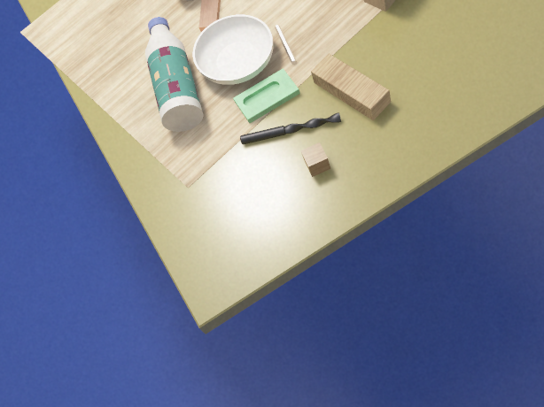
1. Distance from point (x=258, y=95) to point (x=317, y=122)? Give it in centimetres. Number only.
10.3
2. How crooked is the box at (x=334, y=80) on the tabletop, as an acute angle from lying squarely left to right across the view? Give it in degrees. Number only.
44
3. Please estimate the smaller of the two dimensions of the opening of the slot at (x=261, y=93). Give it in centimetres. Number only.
1.7
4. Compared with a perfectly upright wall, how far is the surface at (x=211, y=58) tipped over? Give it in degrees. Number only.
63
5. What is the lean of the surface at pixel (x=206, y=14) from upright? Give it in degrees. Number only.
90
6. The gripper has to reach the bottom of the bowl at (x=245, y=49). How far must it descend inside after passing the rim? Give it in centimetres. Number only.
2.8
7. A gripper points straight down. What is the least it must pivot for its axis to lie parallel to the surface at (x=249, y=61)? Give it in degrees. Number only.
90
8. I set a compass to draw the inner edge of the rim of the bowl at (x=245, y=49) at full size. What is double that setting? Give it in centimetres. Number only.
11.1
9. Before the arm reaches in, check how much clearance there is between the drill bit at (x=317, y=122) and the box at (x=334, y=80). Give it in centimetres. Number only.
2.1
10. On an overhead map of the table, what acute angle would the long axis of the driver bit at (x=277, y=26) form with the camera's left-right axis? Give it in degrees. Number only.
71
